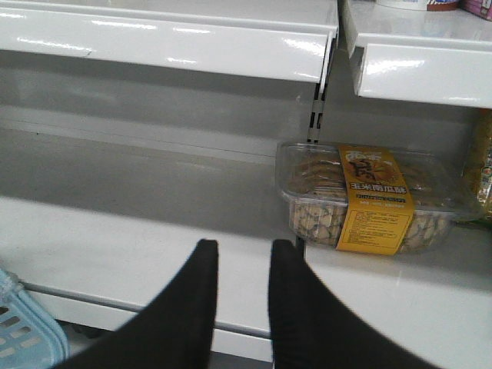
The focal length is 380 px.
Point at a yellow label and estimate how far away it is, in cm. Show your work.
Position in the image: (380, 211)
Opposite edges: (348, 199), (412, 200)
Apparent size = sqrt((412 - 348)^2 + (200 - 199)^2) = 64 px
Actual size ≈ 7.4 cm
Distance = focal length * actual size / apparent size = 380 * 7.4 / 64 = 43.9 cm
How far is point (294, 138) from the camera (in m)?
0.654
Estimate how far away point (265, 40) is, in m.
0.237
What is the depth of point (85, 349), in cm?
6.2
